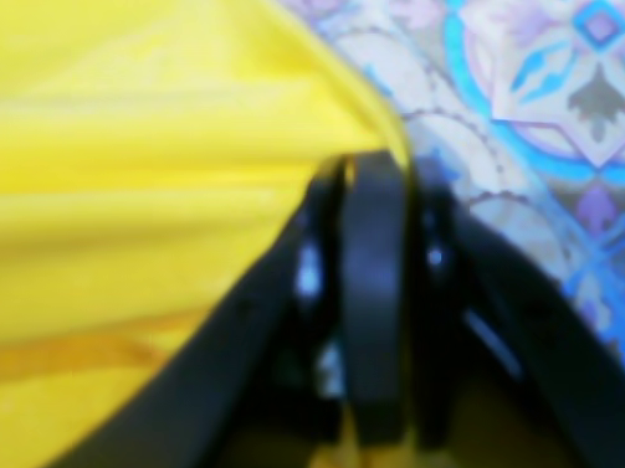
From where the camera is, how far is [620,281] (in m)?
0.168

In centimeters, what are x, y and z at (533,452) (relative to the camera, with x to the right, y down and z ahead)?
(2.4, 2.3, 7.0)

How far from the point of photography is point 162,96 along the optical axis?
0.168 metres

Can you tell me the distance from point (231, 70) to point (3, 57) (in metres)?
0.056

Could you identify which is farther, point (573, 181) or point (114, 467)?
point (573, 181)

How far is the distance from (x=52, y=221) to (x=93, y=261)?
0.49 inches

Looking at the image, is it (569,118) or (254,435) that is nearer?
(254,435)

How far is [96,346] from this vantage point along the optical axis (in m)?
0.159

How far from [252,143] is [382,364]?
8.7cm

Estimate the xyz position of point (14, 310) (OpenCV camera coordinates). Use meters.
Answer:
(-0.065, 0.017, 0.160)

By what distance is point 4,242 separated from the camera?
159mm

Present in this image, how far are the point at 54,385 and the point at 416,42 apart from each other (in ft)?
0.406

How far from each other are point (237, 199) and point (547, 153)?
8.2 centimetres

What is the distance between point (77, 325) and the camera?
15.9cm

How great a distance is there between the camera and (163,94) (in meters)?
0.168

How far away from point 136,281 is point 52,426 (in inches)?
1.42

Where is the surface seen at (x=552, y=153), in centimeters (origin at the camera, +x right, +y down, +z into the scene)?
(6.4, -2.2, 17.6)

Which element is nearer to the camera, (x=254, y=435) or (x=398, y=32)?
(x=254, y=435)

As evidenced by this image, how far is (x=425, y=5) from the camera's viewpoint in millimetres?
186

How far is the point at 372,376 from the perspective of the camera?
0.088 meters

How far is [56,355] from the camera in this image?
0.160 metres
